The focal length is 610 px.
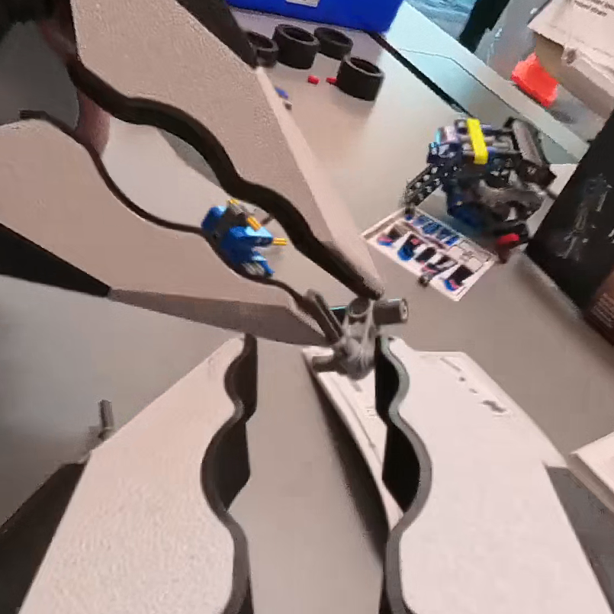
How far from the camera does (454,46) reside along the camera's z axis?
87.5cm

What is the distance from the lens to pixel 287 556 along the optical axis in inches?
8.75

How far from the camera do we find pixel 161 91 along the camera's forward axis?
150 millimetres

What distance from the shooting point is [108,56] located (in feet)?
0.48

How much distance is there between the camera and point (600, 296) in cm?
42.0

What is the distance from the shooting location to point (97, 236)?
14.7 cm

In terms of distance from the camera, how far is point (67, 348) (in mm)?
270
